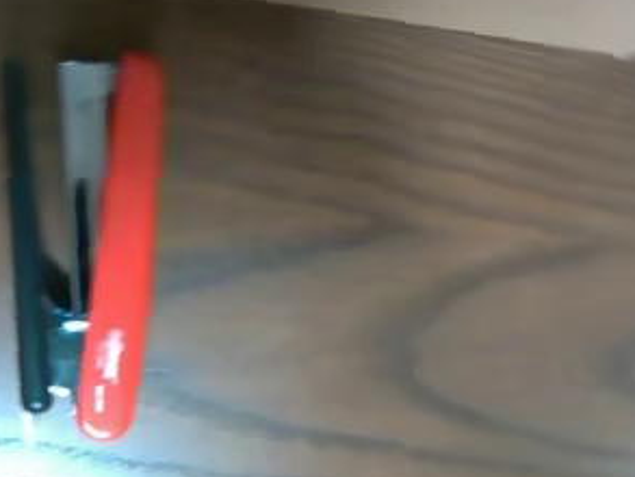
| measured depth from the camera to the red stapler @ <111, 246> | 17.9 cm |
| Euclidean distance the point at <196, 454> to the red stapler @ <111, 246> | 7.4 cm |
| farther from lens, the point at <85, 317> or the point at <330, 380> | The point at <330, 380> |
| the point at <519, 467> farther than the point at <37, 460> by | 6.2 cm |
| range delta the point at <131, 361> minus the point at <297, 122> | -3.7 cm |
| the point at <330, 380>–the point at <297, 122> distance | 8.3 cm |
